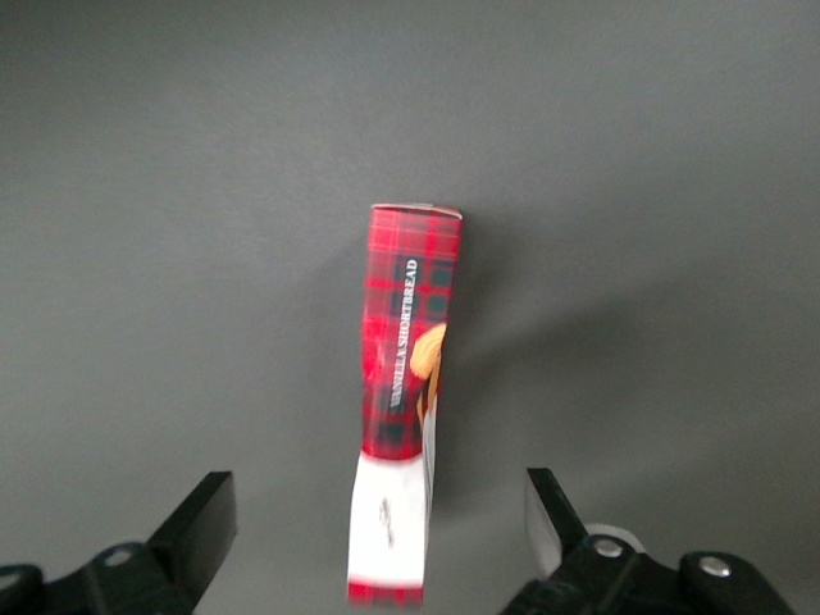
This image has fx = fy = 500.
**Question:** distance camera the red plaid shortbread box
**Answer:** around 0.22 metres

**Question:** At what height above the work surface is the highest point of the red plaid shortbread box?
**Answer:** around 0.10 metres

